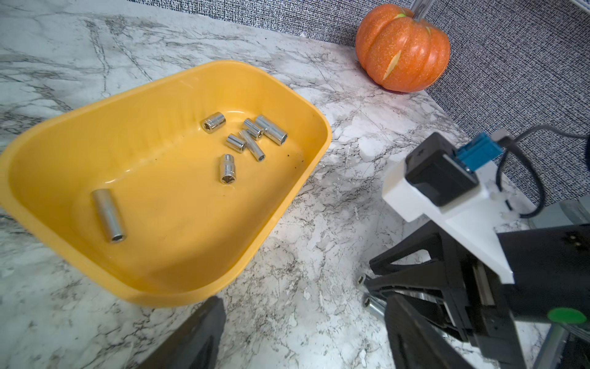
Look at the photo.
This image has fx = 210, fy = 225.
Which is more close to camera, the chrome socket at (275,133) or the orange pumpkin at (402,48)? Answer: chrome socket
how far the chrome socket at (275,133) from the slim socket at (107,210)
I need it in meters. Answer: 0.178
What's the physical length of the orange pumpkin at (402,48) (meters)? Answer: 0.203
